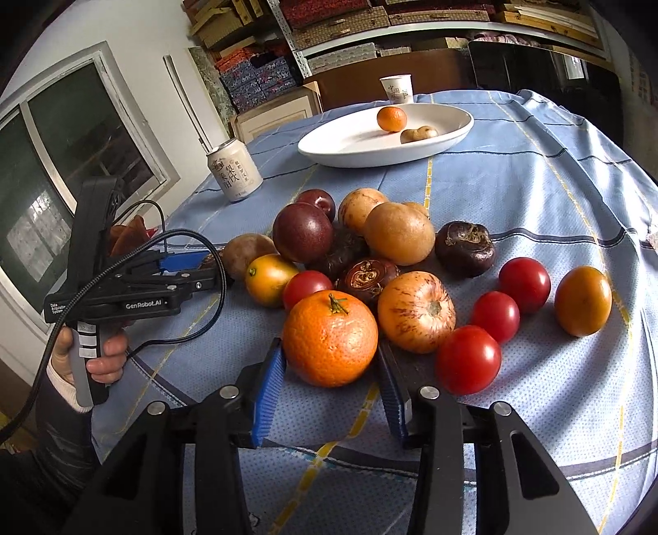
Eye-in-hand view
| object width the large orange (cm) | 4.3 |
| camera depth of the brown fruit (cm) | 23.0 |
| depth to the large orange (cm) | 10.2 |
